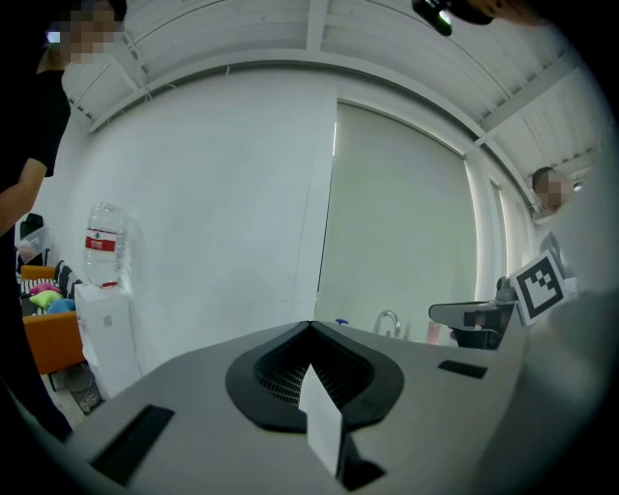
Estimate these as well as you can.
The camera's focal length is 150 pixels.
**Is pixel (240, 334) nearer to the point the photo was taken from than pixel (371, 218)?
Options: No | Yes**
Yes

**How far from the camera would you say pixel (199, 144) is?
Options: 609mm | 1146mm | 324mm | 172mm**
609mm

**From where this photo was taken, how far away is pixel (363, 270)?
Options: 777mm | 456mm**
777mm

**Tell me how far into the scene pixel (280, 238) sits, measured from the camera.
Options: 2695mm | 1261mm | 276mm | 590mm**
590mm

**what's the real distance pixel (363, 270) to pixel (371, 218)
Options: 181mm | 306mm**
306mm

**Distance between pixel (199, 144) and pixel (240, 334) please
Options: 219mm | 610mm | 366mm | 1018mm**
1018mm

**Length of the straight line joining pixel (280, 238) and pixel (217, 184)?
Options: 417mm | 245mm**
417mm

